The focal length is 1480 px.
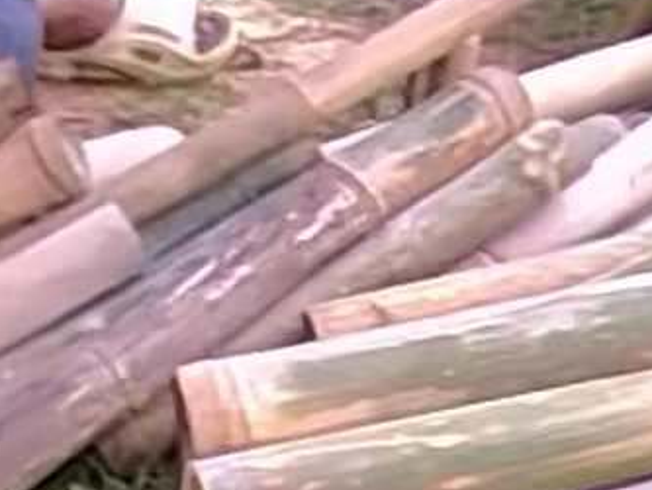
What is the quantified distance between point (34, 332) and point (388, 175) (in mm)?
307

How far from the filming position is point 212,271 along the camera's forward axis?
3.548 ft

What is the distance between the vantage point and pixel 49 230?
3.700ft

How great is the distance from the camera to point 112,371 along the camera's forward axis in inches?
40.46

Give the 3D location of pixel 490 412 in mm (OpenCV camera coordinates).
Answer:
(109, 111, 984)

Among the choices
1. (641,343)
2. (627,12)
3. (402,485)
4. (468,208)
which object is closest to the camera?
(402,485)

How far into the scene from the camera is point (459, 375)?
1.009m

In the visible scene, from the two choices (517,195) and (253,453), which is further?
(517,195)

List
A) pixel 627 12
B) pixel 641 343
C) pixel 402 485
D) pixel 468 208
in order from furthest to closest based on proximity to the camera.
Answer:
1. pixel 627 12
2. pixel 468 208
3. pixel 641 343
4. pixel 402 485

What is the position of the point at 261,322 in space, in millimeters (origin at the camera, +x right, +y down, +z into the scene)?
(-47, 56, 1072)

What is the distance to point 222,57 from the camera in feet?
5.912

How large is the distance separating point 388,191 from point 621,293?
225 millimetres

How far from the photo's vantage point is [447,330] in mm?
1026

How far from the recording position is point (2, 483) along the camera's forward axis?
3.311 feet

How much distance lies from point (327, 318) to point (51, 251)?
0.721 feet

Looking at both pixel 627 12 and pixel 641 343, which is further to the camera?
pixel 627 12

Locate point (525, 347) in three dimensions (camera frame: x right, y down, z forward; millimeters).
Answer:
(138, 71, 1027)

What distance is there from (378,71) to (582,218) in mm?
201

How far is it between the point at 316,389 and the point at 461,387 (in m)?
0.101

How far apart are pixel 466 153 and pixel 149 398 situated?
335mm

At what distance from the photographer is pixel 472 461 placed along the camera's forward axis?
0.957 m

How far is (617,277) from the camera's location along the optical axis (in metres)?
1.066
